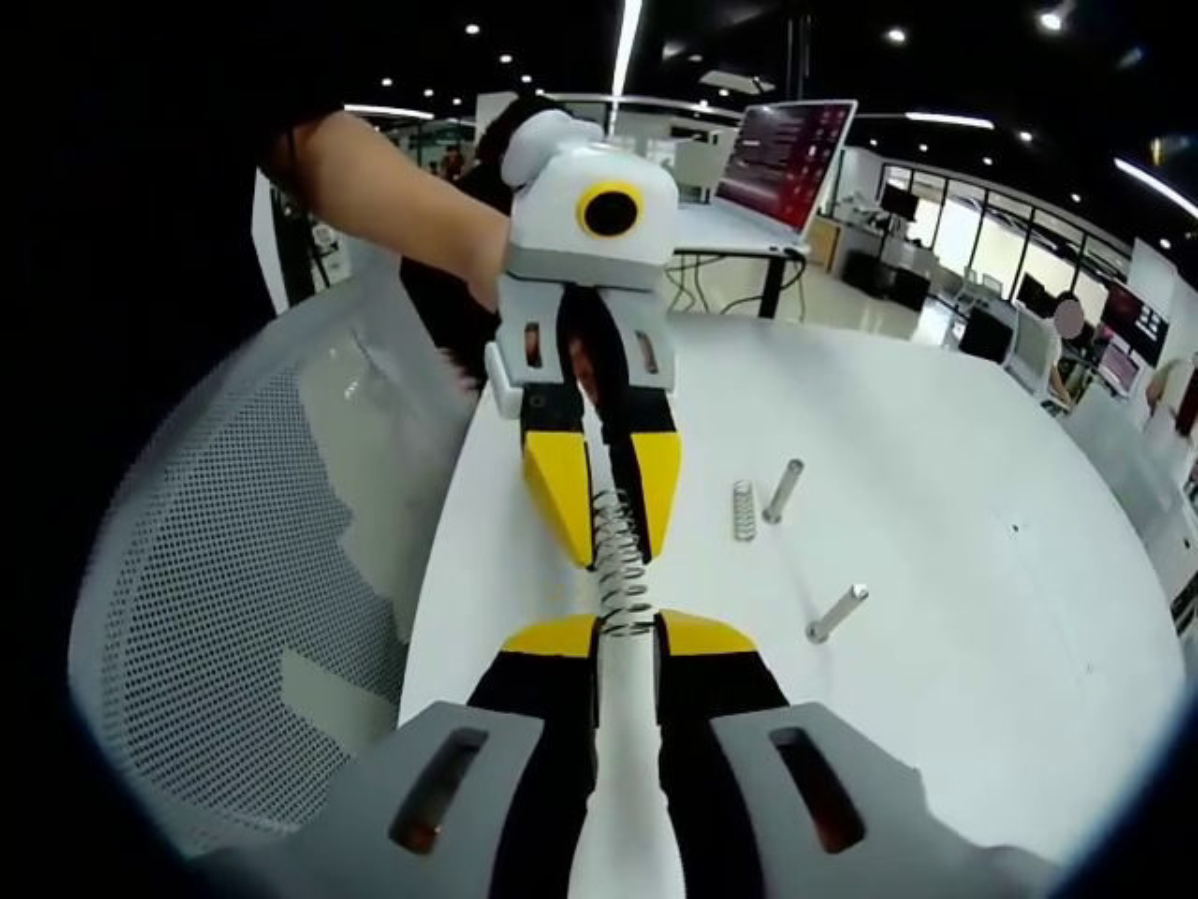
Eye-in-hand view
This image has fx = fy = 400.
> Before I do anything, I need to know how wide the spring at (626, 617) is. Reply in plain English.
Just about 1.5 centimeters.
> What depth would a depth sensor at the camera report for the spring at (626, 617)? Reply in plain English.
Roughly 11.5 centimeters from the viewpoint.
